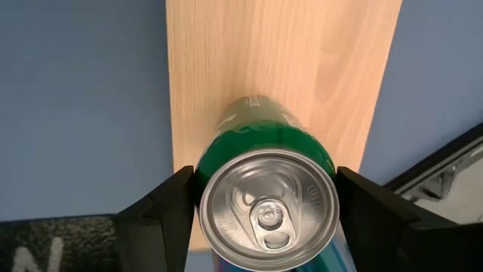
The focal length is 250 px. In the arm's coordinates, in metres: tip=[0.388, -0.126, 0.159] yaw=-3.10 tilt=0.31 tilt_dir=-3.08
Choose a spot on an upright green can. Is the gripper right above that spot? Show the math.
Upright green can: at (266, 188)
Where the gripper would land: (267, 178)
Offset right in the image ≈ -0.009 m
Offset up in the image ≈ 0.006 m, ignoring height (the point only appears below the landing spot because of the viewpoint)
Image right, in the arm's axes = (cos(yaw), sin(yaw)) = (cos(-3.10), sin(-3.10)) = (-0.999, -0.042)
Image up, in the arm's axes = (-sin(yaw), cos(yaw)) = (0.042, -0.999)
Move = offset right * image right + offset up * image up = -0.009 * (-0.999, -0.042) + 0.006 * (0.042, -0.999) = (0.009, -0.006) m
Goal = tip + move = (0.388, -0.126) + (0.009, -0.006) = (0.397, -0.132) m
Distance to move = sqrt(0.009^2 + (-0.006)^2) = 0.011 m
Lined up (within 0.02 m)? 0.011 < 0.02, so yes
